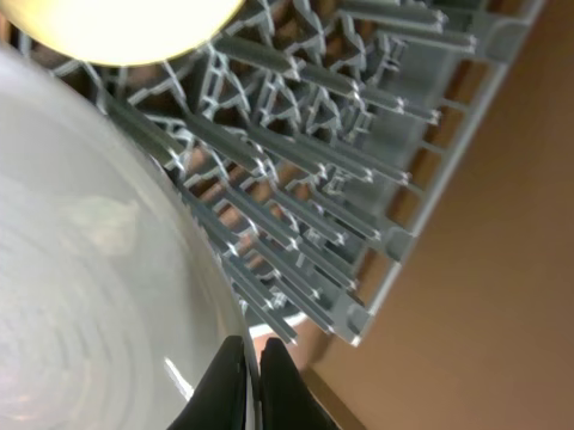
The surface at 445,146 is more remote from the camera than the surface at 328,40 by 5.9 cm.
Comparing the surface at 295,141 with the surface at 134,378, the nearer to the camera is the surface at 134,378.
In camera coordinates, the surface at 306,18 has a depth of 27.4 cm.
